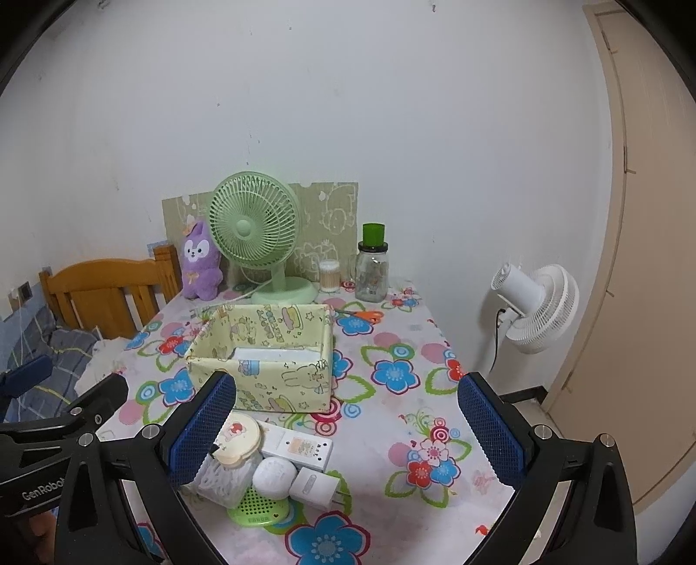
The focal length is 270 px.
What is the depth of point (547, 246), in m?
0.767
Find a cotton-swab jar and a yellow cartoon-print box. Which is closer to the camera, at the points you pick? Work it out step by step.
Cotton-swab jar: pixel (329, 267), depth: about 69.3 cm
Yellow cartoon-print box: pixel (269, 385), depth: about 32.0 cm
Compare the depths: 32.0 < 69.3
Closer: yellow cartoon-print box
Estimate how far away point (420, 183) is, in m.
0.677
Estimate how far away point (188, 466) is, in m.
0.062
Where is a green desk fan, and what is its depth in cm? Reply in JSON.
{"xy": [252, 211], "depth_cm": 47.7}
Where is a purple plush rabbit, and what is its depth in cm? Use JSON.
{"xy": [201, 273], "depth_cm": 64.8}
